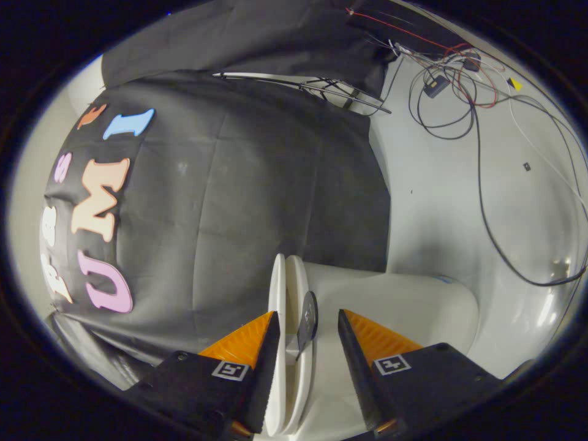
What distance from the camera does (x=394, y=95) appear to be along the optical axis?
0.617 metres

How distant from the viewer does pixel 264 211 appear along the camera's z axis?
56.8cm

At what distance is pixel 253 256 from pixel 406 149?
0.653 m

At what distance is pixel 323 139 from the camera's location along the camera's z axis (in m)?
0.649

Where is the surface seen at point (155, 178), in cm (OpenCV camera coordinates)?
(-48.4, -16.8, 54.5)

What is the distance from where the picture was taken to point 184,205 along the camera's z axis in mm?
548

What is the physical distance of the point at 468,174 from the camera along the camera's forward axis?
30.7 cm

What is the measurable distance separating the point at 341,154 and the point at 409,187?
27.2 cm

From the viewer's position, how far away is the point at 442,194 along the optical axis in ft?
1.326

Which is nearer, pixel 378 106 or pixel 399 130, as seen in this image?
pixel 399 130

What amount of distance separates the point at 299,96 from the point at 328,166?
41.4 cm

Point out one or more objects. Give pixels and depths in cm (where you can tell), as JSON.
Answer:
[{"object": "white floor", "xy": [440, 202], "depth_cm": 41.2}, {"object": "white toilet bowl", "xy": [403, 306]}, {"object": "thin metal stand", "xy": [310, 87]}, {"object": "black cloth wall", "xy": [256, 202], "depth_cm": 56.6}, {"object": "small black box", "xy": [435, 86]}, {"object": "white toilet lid", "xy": [278, 288]}]

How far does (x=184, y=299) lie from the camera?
541mm

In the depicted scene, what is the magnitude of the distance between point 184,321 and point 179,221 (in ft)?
1.354

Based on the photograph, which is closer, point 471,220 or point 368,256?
point 471,220

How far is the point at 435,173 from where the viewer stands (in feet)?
1.410

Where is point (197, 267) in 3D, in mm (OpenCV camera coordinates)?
(-302, 165, 544)

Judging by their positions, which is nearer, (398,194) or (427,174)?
(427,174)
